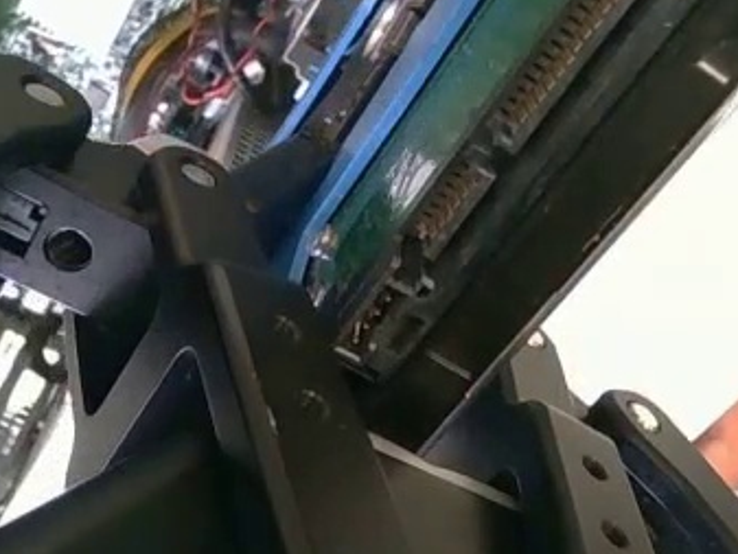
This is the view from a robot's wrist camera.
the spot at pixel (366, 29) or the spot at pixel (465, 298) farther away: the spot at pixel (366, 29)
the spot at pixel (75, 71) or the disk seen at (511, 119) farther away: the spot at pixel (75, 71)
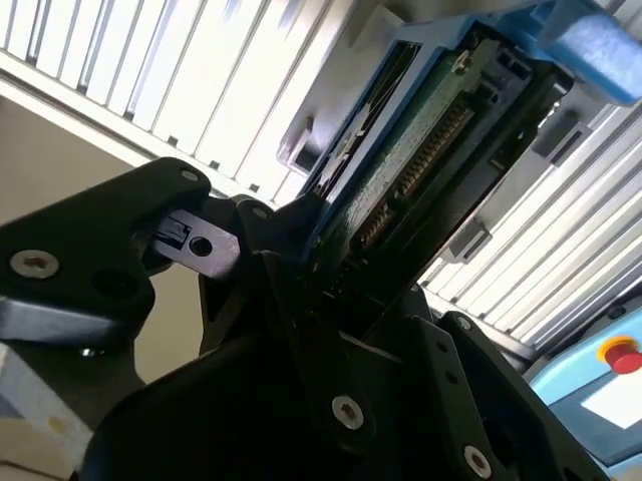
the spot at pixel (181, 152) or the disk seen at (416, 150) farther away: the spot at pixel (181, 152)
the spot at pixel (297, 174) or the spot at pixel (315, 203) farther away: the spot at pixel (297, 174)
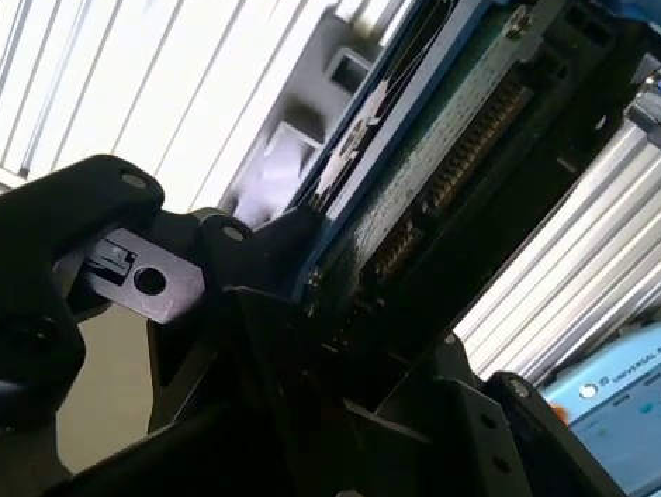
the spot at pixel (34, 216) or the spot at pixel (170, 35) farther away: the spot at pixel (170, 35)
the spot at pixel (643, 338) or the disk seen at (461, 133) farther away: the spot at pixel (643, 338)
